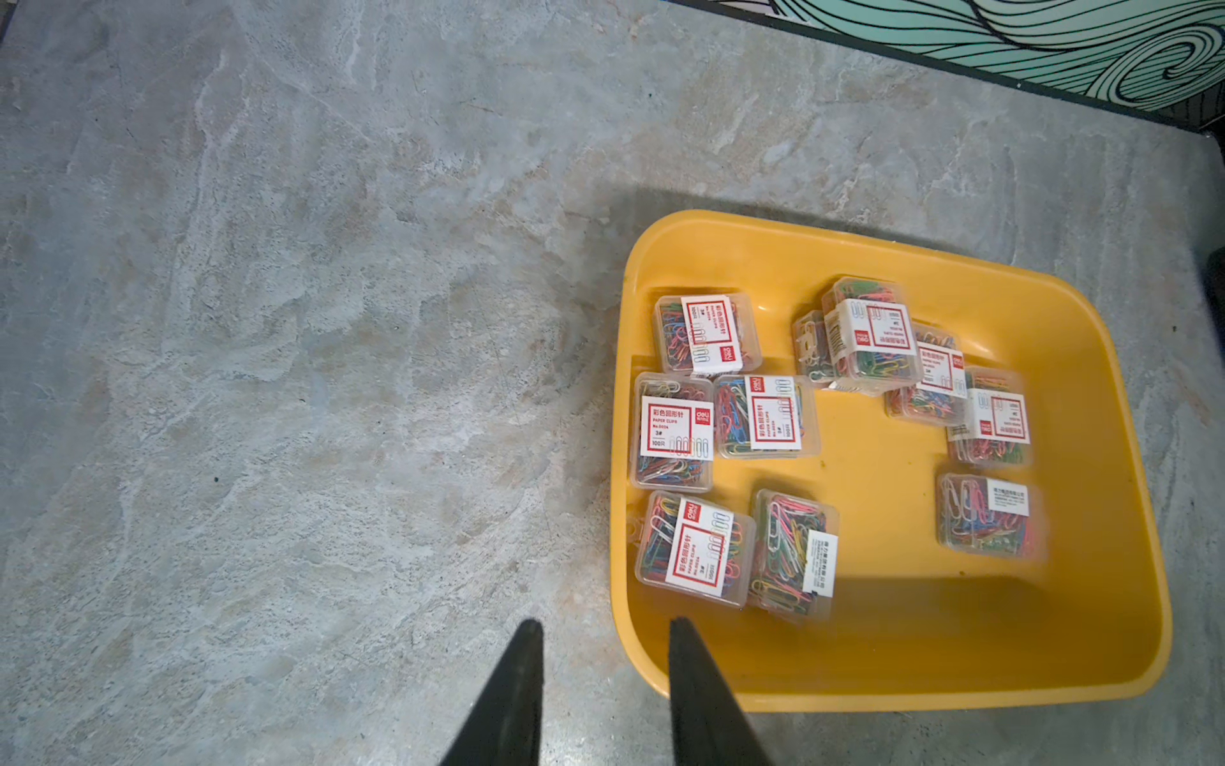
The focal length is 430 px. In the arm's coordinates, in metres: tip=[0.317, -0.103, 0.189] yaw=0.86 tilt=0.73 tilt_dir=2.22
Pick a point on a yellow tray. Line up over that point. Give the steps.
Yellow tray: pixel (946, 629)
Spot straight below the gripper: (550, 552)
Offset right in the image ≈ 0.285 m
Offset up in the image ≈ -0.055 m
Image right, in the arm's axes = (cos(yaw), sin(yaw)) = (cos(0.86), sin(0.86)) = (0.652, 0.758)
Image up, in the arm's axes = (-sin(yaw), cos(yaw)) = (-0.758, 0.652)
Move = offset right × image right + offset up × image up = 0.285 × (0.652, 0.758) + (-0.055) × (-0.758, 0.652) = (0.228, 0.180) m
Target = tip + move = (0.317, -0.103) + (0.228, 0.180) = (0.545, 0.077) m
Length of the move = √(0.228² + 0.180²) = 0.290 m
Lined up before the move (within 0.02 m)? 0.290 ≥ 0.02, so no
